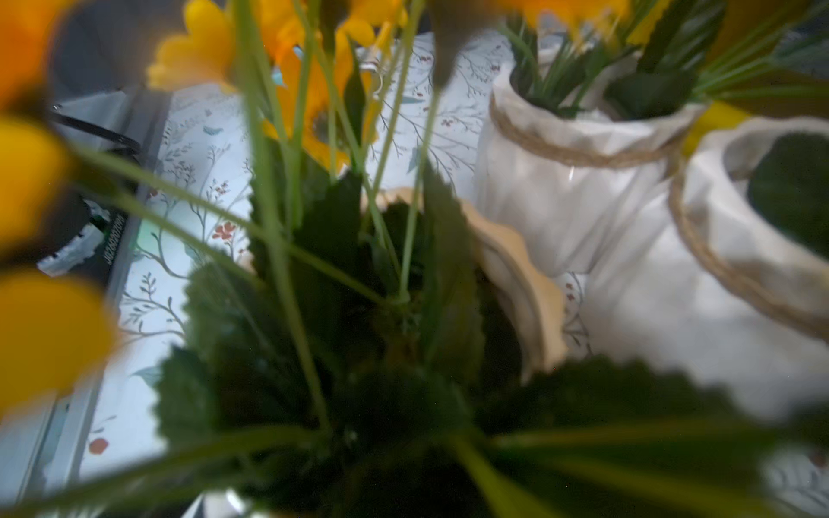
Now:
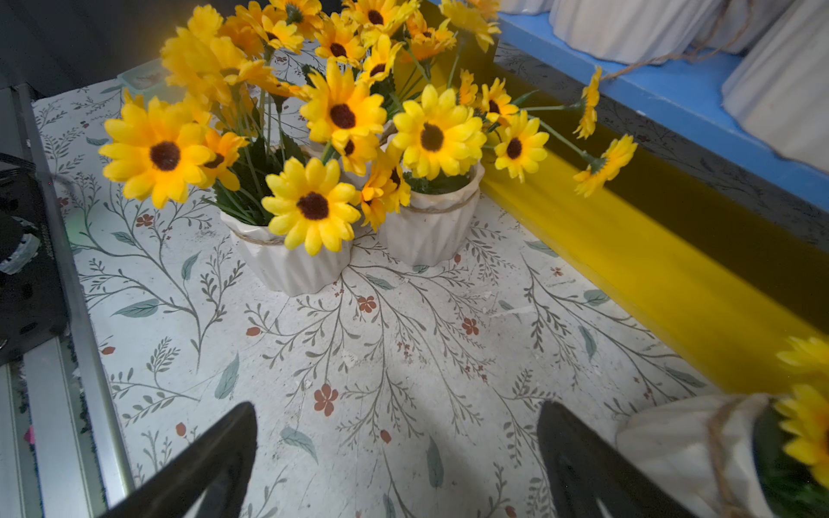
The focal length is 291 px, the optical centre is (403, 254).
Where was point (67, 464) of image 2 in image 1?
out of view
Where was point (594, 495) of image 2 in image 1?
on the gripper
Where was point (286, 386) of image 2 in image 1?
out of view
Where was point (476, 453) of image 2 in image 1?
out of view
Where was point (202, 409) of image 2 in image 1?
out of view
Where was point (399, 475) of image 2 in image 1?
out of view
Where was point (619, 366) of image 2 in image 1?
out of view
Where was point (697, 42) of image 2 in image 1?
out of view
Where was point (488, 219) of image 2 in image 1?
out of view
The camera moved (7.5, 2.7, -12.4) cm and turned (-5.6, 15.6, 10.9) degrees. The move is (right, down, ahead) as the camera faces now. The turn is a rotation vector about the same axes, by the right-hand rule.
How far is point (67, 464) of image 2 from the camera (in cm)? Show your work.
Same point in image 1: out of view, so can't triangulate
Depth by eye ≈ 18.6 cm
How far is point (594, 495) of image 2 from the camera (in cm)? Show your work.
Same point in image 1: it moves with the camera, so can't triangulate
Depth by eye ≈ 7.3 cm
